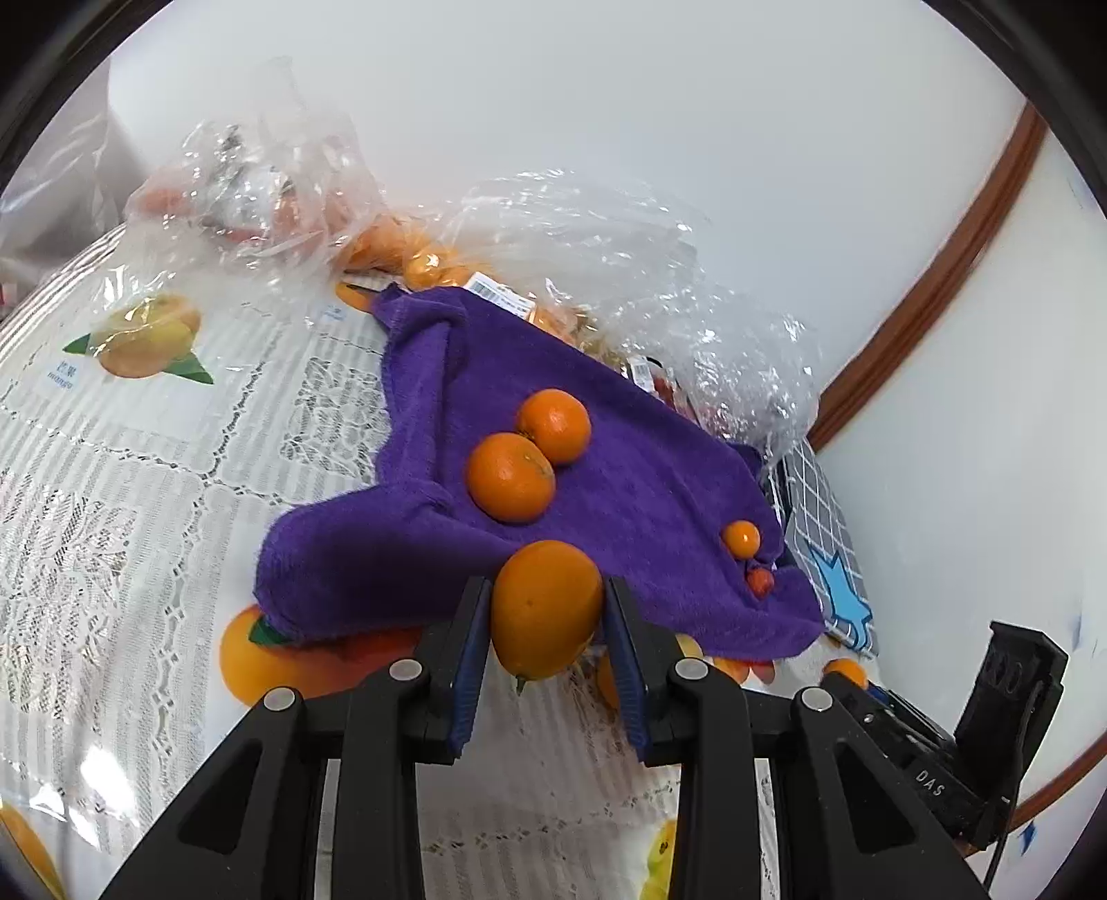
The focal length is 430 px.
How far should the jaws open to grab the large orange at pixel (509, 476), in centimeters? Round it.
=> 4 cm wide.
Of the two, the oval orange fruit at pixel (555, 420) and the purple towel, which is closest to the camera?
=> Looks like the purple towel.
